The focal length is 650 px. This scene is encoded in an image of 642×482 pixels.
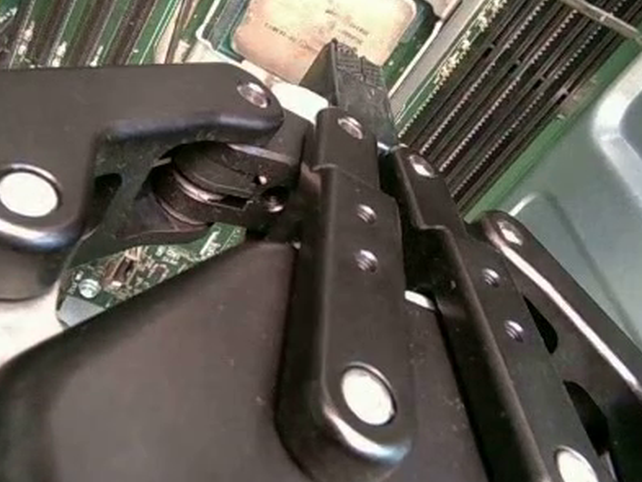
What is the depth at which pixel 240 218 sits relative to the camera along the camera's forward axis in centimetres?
11.9

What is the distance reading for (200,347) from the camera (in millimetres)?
72

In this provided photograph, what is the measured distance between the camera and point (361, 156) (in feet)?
0.396

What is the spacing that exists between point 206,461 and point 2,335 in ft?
0.089

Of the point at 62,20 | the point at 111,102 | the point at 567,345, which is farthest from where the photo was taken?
the point at 62,20

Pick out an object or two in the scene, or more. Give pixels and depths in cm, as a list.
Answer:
- cpu (324, 10): 17.9 cm

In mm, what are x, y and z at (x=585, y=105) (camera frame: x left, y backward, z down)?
(-87, -213, -45)

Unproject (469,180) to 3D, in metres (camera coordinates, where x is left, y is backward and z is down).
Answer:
(-0.051, -0.227, -0.021)

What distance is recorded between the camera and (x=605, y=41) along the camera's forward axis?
0.646 feet

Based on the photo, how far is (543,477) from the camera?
72mm

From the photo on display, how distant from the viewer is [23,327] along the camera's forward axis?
2.83 inches

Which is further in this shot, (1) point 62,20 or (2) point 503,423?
(1) point 62,20

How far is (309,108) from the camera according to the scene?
0.137m

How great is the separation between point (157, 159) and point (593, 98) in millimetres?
163

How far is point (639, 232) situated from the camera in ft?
0.591

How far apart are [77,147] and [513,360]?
0.205 ft

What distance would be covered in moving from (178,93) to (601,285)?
0.442ft

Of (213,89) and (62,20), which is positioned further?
(62,20)
